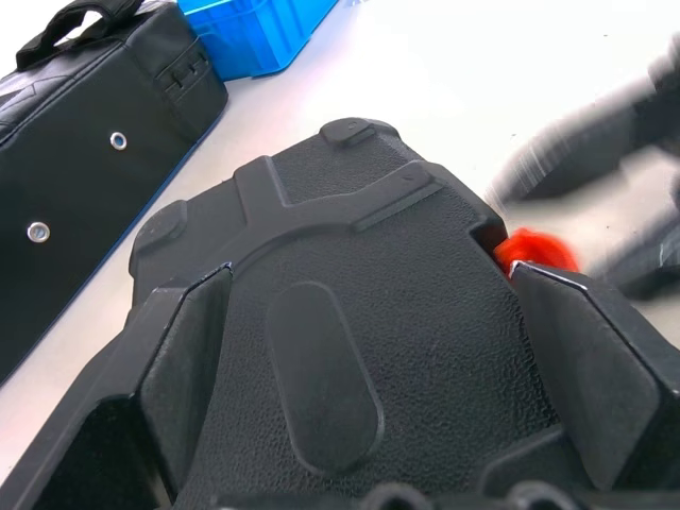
How far off is the latch located at 537,252 from whoever took this picture (cm)? No need to be exact. Tell me briefly. Roughly 11cm from the viewpoint.
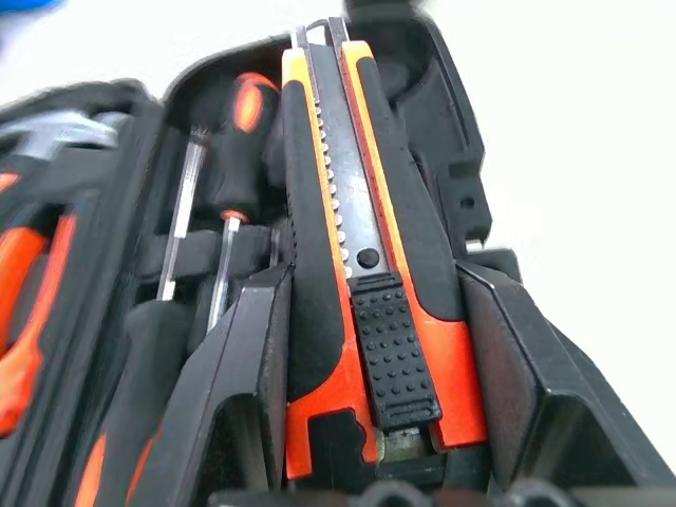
How far off is the spot at 135,299 from whoever took this picture (cm)? No need to be exact. Tell me briefly. Roughly 15cm from the viewpoint.
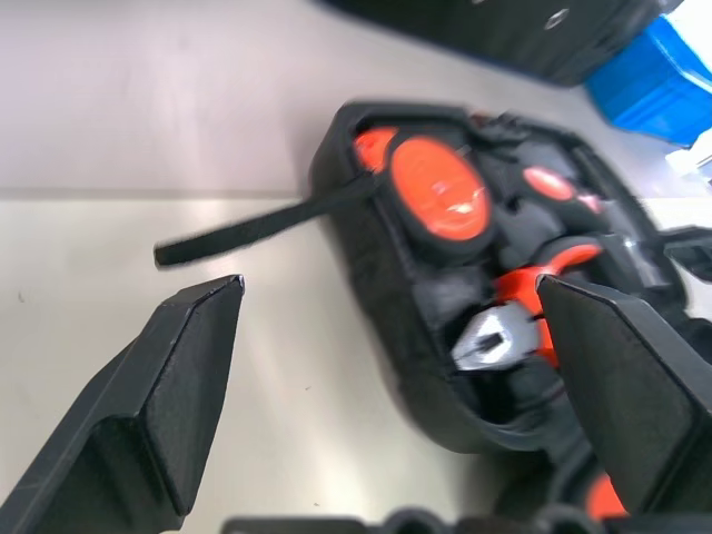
How far off is the spot at 149,91 from whoever took this picture (cm)? No need to be exact. Tell me briefly. Roughly 16cm from the viewpoint.
